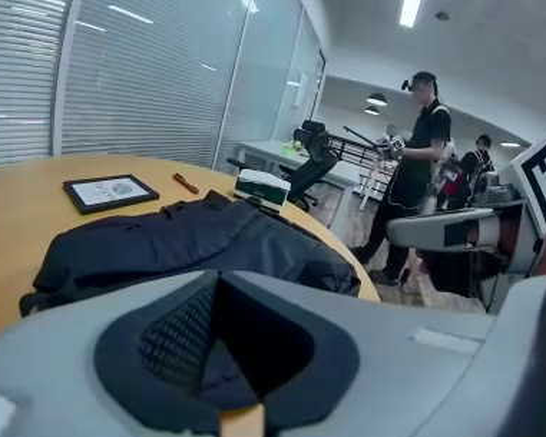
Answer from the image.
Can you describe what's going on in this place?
This looks like a bright office or lab with glass walls and blinds on the left. A round wooden table holds dark folded clothing, a framed sheet and a few small items. On the right, a person in dark clothes and a cap stands holding some equipment, with another person further back.
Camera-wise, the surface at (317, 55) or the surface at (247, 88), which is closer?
The surface at (247, 88)
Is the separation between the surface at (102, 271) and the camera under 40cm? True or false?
True
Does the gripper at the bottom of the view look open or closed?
I can't tell for sure
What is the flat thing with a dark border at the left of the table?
A black picture frame
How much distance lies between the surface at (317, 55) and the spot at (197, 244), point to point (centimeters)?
370.6cm
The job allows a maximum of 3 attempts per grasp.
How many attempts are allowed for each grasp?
3 attempts
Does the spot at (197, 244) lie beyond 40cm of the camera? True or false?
False
